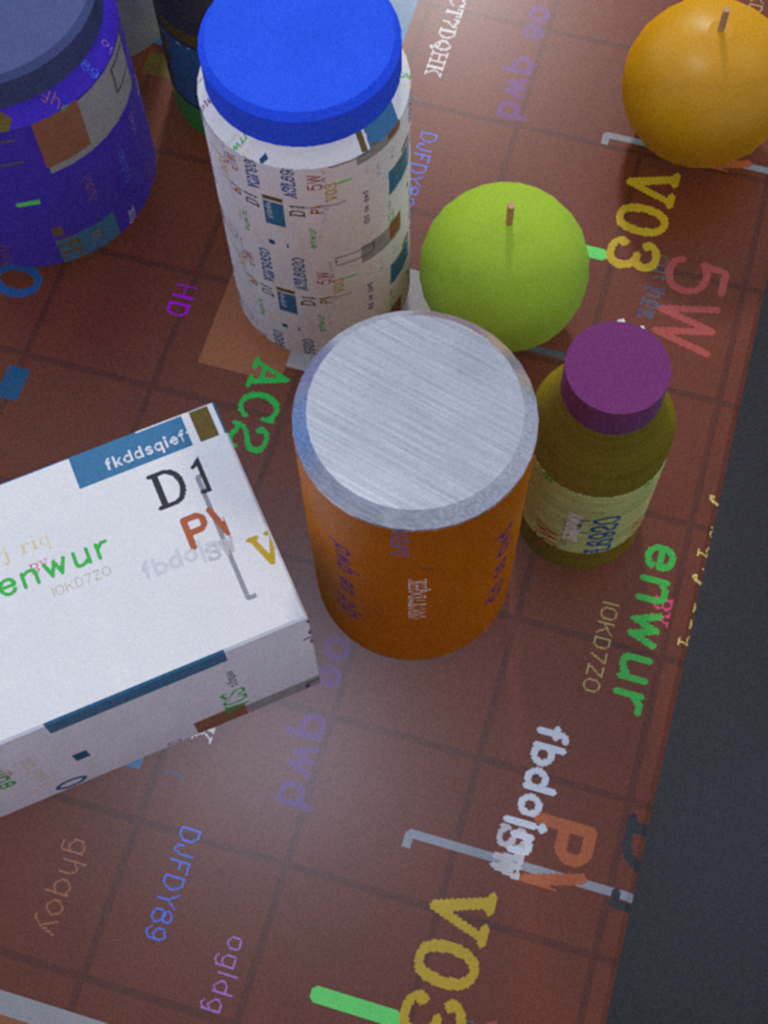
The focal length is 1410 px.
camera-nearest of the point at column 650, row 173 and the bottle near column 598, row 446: bottle near column 598, row 446
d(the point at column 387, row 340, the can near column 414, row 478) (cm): 4
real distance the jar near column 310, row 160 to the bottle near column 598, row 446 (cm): 12
